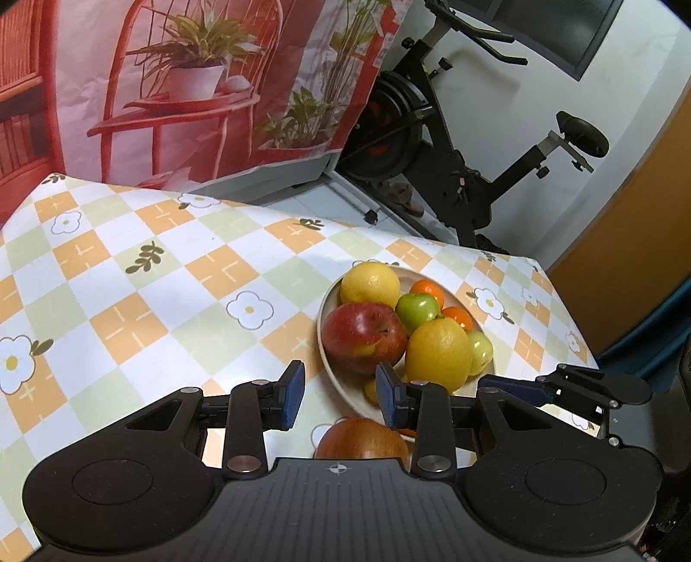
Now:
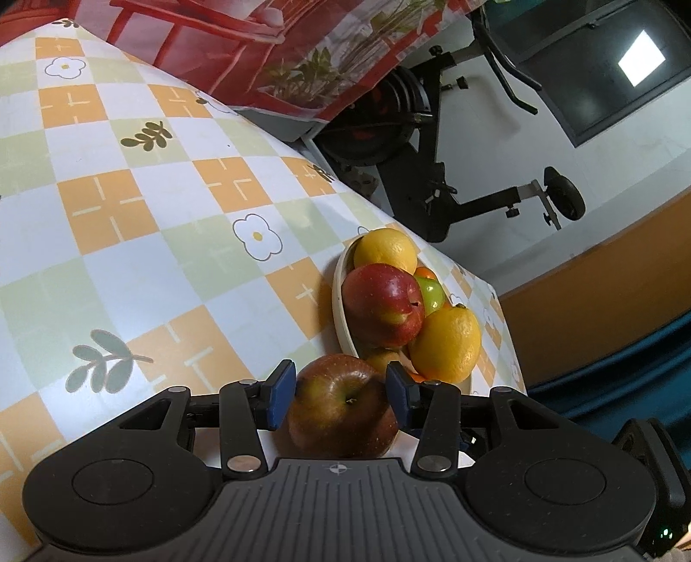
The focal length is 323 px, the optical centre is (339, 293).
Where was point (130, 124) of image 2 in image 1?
[129, 253]
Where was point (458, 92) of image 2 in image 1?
[445, 74]
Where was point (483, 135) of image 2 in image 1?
[489, 105]
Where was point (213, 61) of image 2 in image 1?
[206, 141]
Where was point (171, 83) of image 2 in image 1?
[154, 200]
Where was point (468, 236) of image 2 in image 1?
[514, 209]
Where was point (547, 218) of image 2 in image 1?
[577, 165]
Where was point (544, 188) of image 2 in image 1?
[563, 136]
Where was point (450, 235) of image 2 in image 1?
[495, 215]
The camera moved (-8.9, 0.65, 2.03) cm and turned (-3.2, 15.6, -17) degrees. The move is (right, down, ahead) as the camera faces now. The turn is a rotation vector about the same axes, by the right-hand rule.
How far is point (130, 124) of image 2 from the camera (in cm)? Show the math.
In image 1: (129, 253)
Lens distortion: too large to triangulate
Estimated depth ≈ 17.7 cm
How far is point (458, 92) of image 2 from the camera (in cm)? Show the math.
In image 1: (445, 74)
Lens distortion: too large to triangulate
Estimated depth ≈ 117.5 cm
